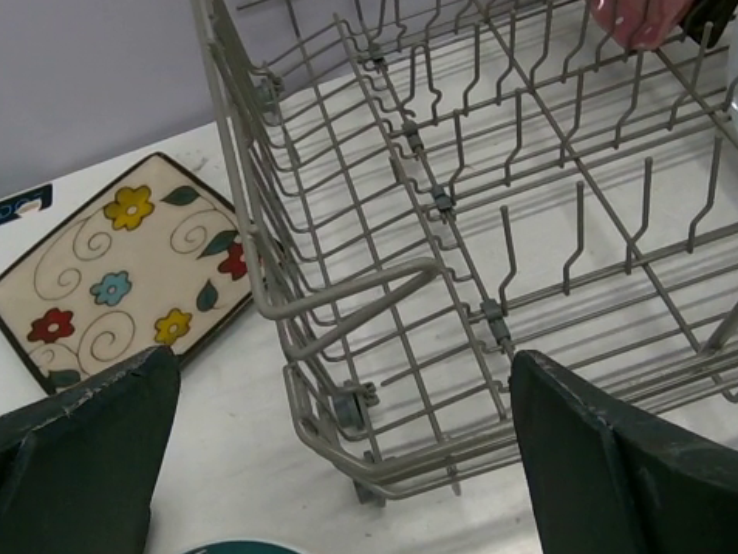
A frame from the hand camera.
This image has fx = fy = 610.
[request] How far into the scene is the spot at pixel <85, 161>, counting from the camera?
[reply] About 0.629 metres.
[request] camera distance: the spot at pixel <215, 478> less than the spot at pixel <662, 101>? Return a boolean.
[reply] True
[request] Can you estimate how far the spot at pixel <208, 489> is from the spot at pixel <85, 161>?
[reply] About 0.385 metres.
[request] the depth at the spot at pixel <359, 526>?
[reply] About 0.390 metres.
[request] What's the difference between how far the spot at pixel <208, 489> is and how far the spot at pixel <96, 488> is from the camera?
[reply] About 0.317 metres.
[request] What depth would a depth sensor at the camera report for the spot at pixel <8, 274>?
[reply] About 0.547 metres.
